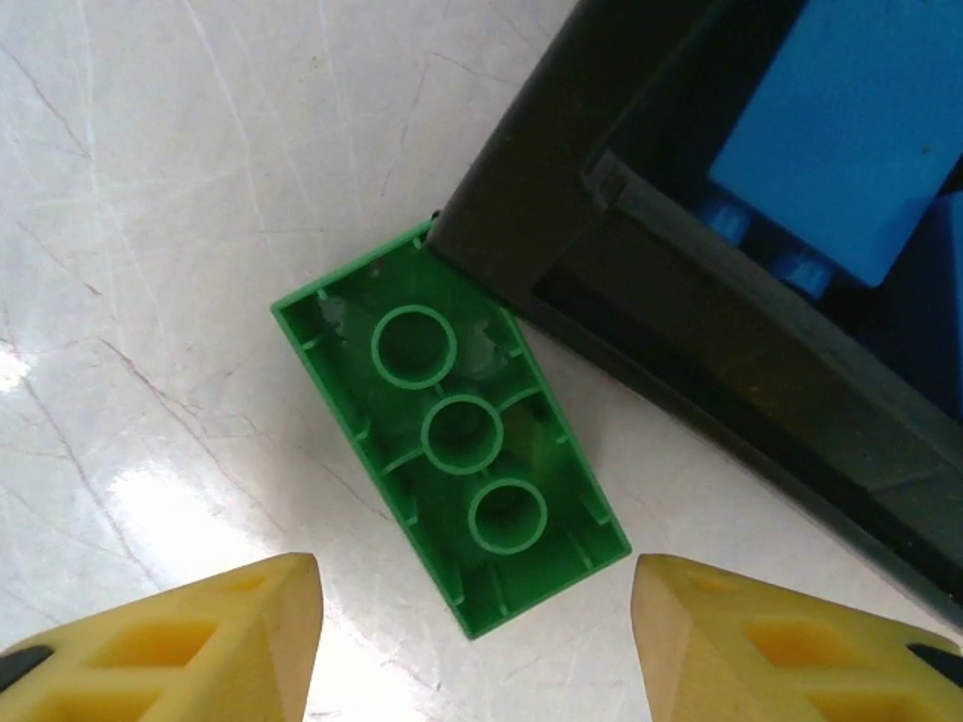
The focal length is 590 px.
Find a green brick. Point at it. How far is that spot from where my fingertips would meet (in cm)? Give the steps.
Where the fingertips would meet: pixel (477, 586), depth ≈ 9.3 cm
Green brick: pixel (426, 372), depth ≈ 9.4 cm
Forward = object depth - fingertip depth = 9.4 - 9.3 = 0.1 cm
Right of the fingertips ≈ -0.8 cm
Down from the fingertips ≈ -3.4 cm
Total distance = √(forward² + right² + down²) = √(0.1² + (-0.8)² + (-3.4)²) = 3.5 cm
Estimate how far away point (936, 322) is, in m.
0.083
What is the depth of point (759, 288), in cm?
7.1
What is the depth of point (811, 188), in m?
0.080
